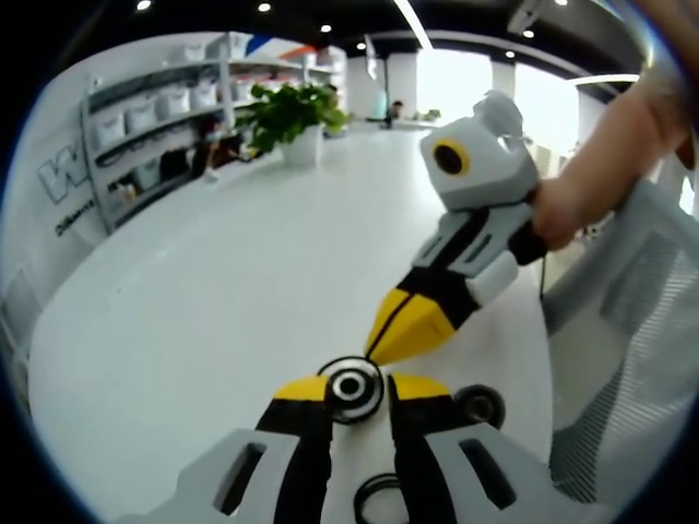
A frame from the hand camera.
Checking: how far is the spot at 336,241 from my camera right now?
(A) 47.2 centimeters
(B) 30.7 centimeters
(B) 30.7 centimeters
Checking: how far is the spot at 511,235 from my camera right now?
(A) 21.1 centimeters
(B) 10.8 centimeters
(B) 10.8 centimeters
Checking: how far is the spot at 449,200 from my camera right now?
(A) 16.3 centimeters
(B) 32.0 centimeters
(A) 16.3 centimeters
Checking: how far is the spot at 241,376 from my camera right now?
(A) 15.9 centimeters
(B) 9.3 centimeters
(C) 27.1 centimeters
(A) 15.9 centimeters
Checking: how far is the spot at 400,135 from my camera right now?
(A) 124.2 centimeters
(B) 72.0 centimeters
(A) 124.2 centimeters
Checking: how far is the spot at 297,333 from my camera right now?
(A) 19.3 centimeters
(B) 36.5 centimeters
(A) 19.3 centimeters
